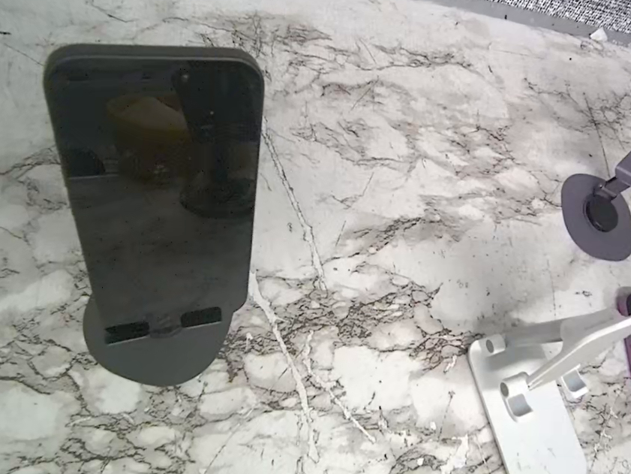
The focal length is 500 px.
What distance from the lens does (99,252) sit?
229 millimetres

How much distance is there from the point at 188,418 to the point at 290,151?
189 millimetres

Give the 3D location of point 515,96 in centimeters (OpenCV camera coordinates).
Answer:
(20.0, -12.9, 47.0)

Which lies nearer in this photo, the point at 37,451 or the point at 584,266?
the point at 37,451

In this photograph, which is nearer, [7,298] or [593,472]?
[7,298]

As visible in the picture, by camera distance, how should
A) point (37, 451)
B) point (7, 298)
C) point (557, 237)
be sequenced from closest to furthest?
point (37, 451) < point (7, 298) < point (557, 237)

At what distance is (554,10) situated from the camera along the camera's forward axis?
0.552 meters

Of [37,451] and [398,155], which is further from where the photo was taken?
[398,155]

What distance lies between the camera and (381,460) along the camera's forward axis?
1.081 ft

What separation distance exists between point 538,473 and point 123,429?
0.272 meters

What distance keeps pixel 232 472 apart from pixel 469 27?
1.395 feet

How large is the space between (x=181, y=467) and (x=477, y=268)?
247 millimetres

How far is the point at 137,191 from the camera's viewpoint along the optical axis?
0.693 feet

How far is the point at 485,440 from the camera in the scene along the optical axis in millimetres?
348

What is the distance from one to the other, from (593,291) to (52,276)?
0.409 metres

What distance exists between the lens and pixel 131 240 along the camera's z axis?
229mm

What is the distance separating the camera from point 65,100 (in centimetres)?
17.7

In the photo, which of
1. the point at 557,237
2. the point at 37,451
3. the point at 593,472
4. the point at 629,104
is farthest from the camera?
the point at 629,104

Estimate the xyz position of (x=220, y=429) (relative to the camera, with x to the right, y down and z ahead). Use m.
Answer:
(-0.054, 0.108, 0.316)

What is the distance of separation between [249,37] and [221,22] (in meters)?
0.025

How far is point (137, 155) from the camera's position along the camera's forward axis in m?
0.199

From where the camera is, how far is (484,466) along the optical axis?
342mm

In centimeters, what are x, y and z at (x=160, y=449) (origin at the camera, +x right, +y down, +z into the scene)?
(-8.6, 11.4, 30.6)
